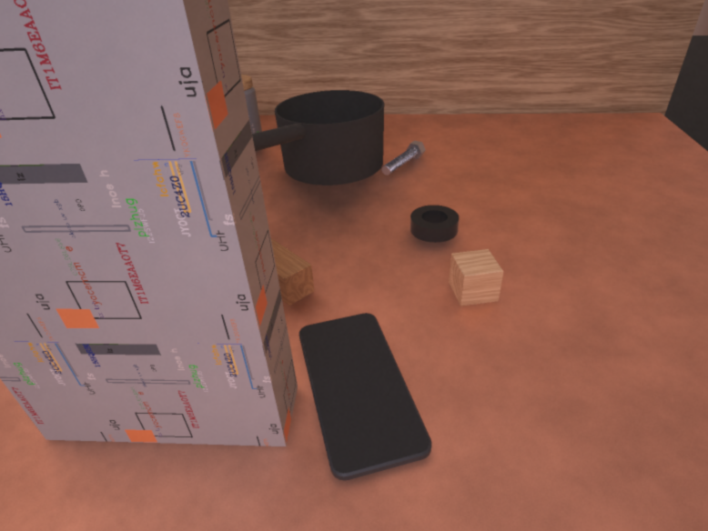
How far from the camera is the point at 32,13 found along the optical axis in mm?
180

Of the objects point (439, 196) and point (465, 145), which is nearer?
point (439, 196)

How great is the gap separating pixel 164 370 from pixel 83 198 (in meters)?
0.128

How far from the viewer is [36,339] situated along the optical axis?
29.4 cm

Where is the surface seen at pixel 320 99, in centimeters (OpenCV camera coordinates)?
(-5.7, -28.4, 78.5)

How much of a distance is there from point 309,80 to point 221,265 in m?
0.791

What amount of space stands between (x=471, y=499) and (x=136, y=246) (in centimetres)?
26.6

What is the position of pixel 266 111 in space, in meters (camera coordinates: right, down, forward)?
(-0.190, -0.333, 0.993)

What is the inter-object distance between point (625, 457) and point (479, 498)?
113mm

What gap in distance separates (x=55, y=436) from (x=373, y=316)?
0.281 metres

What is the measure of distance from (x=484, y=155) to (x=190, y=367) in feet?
2.034

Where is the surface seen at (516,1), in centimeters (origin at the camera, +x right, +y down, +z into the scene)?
(28.7, -46.8, 81.5)

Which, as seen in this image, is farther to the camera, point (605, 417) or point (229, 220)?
point (605, 417)

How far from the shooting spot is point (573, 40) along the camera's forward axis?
84.0 centimetres

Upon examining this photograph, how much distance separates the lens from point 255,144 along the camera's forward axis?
570 millimetres

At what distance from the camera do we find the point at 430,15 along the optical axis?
2.772 feet

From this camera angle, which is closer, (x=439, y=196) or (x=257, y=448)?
(x=257, y=448)

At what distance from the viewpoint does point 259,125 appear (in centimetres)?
80.4

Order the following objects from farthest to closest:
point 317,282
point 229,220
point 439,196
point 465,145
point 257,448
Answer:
point 465,145
point 439,196
point 317,282
point 257,448
point 229,220

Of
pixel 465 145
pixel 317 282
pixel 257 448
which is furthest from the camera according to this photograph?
pixel 465 145

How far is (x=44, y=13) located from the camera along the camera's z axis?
180 mm

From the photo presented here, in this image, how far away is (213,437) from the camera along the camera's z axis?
348 mm

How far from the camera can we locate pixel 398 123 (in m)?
0.910
